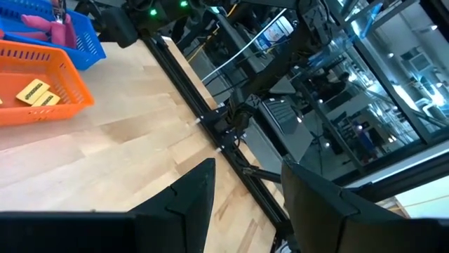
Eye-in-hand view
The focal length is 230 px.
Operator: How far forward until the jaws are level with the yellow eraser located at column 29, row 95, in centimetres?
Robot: Approx. 24.0 centimetres.
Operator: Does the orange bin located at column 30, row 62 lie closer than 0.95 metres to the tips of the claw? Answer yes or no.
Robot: Yes.
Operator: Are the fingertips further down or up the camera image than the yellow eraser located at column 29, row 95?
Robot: Down.
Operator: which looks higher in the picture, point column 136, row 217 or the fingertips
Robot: The fingertips.
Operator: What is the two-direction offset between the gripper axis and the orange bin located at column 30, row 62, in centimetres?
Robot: Left: 32.3 centimetres, then up: 3.3 centimetres.
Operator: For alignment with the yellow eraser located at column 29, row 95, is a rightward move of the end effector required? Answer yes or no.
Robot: No.
